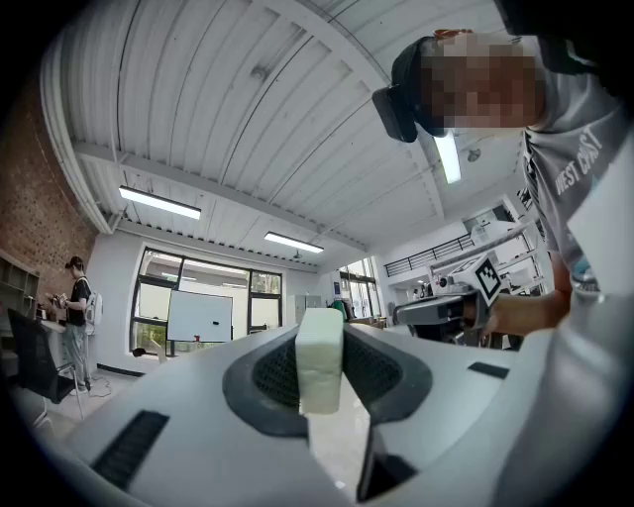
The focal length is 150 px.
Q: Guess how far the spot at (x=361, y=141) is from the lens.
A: The spot at (x=361, y=141) sits about 137.5 centimeters away.
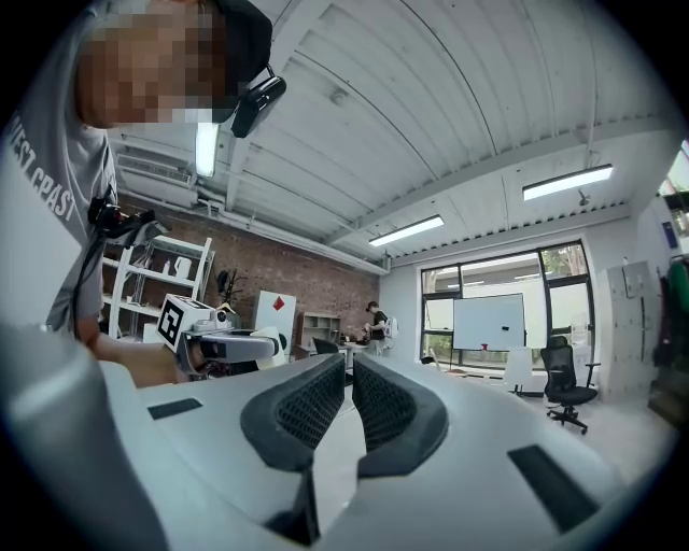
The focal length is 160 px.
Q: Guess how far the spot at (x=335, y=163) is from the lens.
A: The spot at (x=335, y=163) sits about 163.4 centimeters away.
